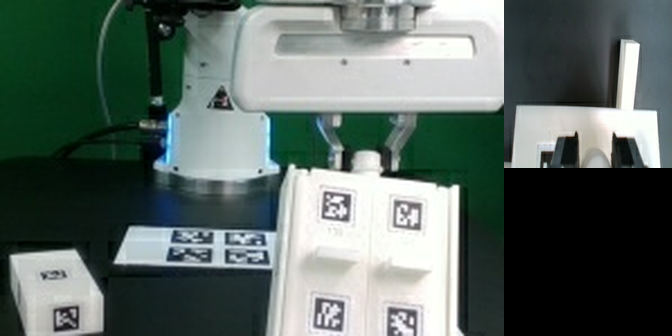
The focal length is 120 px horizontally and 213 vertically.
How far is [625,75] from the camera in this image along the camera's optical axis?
19.1 centimetres

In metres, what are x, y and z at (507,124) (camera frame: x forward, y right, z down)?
(0.235, -0.158, 0.045)

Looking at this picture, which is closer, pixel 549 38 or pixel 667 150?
pixel 549 38

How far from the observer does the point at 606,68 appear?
221mm

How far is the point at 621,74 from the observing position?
0.674ft

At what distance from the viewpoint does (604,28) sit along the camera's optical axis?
0.681 feet

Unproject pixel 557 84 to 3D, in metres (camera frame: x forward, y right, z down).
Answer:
(0.224, -0.057, 0.001)

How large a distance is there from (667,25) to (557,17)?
0.192 meters

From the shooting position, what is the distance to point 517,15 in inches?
7.86

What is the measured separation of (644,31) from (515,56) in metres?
0.231

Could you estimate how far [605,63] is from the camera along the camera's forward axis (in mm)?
219

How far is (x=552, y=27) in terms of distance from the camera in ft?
0.672

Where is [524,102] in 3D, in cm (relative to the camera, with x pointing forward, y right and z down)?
(22.8, -12.0, 2.0)

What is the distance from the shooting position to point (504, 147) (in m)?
0.244

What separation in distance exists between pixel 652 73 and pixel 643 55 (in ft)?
0.091

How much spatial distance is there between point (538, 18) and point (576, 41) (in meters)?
0.066

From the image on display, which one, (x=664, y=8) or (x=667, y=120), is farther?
(x=667, y=120)

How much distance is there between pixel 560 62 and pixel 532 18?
60 mm

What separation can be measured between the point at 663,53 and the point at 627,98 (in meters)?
0.089

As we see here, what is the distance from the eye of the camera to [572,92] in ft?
0.745
